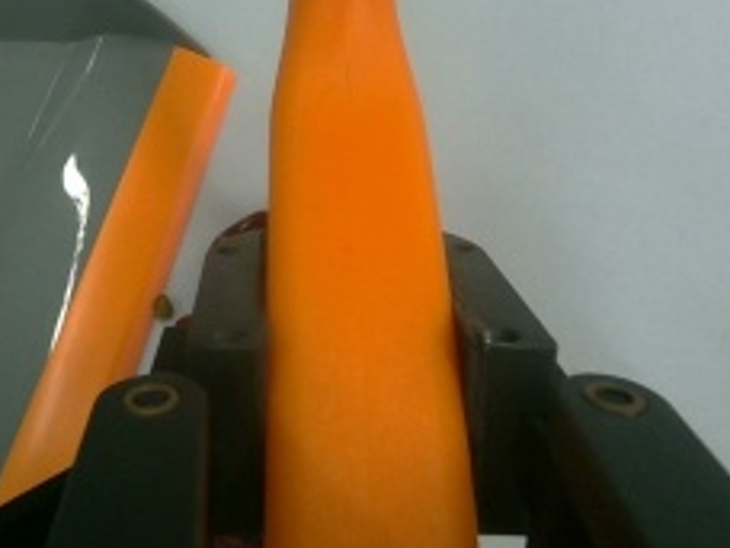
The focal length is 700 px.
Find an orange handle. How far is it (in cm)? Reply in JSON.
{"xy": [369, 523], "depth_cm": 7.1}
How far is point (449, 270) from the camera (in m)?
0.094
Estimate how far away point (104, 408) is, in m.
0.070
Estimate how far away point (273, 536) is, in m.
0.074
